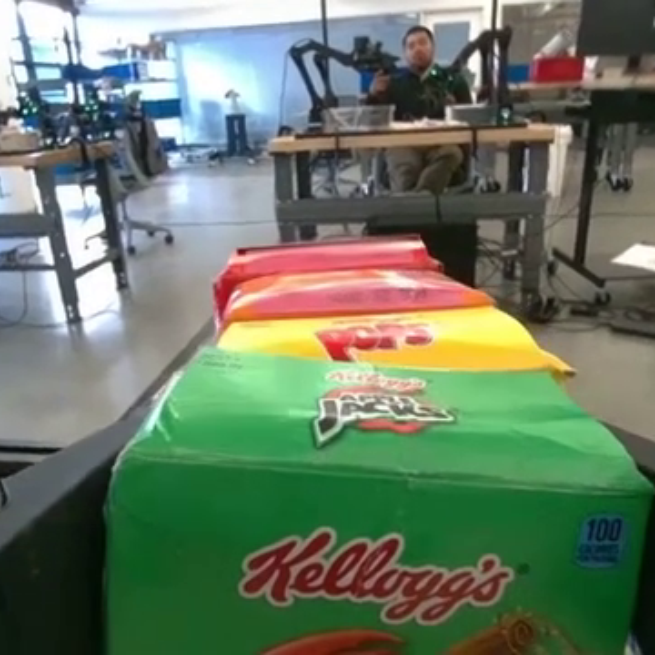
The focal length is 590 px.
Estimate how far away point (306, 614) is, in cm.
7.6
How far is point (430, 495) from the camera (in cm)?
7.5
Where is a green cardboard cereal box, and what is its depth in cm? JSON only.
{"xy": [366, 510], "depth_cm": 7.5}
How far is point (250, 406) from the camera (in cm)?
8.5
